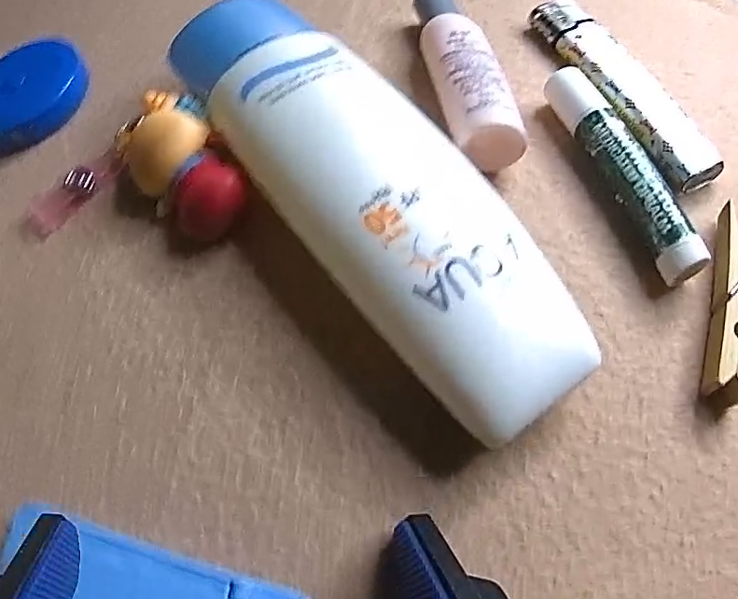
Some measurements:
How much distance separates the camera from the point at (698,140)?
15 cm
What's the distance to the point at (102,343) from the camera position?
14 cm
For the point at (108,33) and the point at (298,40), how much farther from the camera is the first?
4 cm
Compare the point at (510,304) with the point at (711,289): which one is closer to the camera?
The point at (510,304)
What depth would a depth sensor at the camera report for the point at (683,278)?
14 cm
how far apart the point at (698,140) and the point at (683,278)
5 cm
